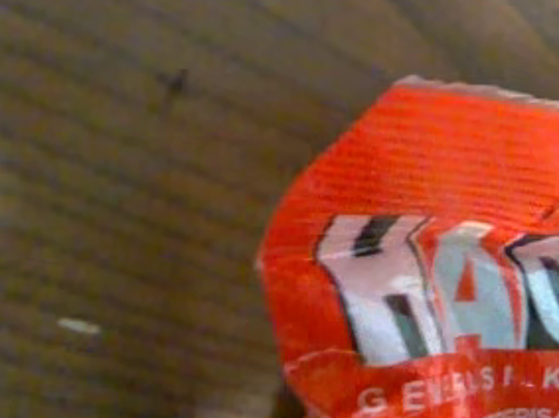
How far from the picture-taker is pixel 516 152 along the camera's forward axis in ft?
0.345

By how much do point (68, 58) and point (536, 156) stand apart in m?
0.074

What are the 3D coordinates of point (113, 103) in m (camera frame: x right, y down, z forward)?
(-0.021, -0.014, 0.089)

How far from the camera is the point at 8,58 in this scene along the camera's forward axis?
0.083 meters

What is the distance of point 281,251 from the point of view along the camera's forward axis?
9.8 centimetres

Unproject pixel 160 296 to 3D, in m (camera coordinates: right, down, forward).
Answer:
(-0.017, 0.013, 0.095)

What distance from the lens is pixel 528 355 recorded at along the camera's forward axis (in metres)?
0.096

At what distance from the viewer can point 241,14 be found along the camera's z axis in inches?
3.67

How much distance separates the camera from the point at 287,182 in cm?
10.0

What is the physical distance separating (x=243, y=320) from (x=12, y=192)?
37 millimetres

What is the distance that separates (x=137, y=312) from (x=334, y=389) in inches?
1.19

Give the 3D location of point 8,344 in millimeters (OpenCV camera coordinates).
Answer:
(-35, 18, 88)

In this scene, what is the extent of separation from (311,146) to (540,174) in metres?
0.040

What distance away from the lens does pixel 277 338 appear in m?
0.096

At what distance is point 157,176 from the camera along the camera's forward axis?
3.63 inches

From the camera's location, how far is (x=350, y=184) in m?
0.101
